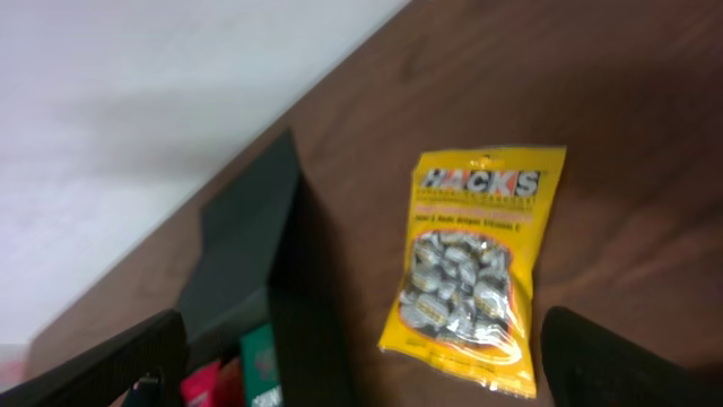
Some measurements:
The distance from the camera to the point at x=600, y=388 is 7.4 centimetres.
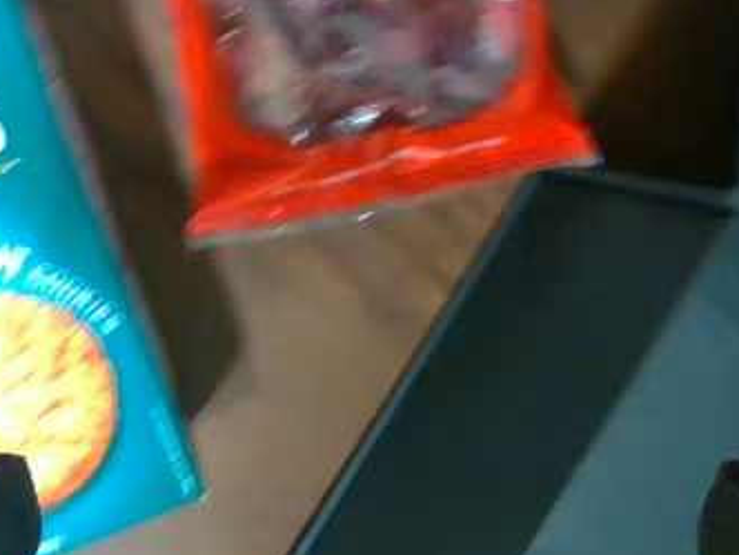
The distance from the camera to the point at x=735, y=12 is 24.0 centimetres.
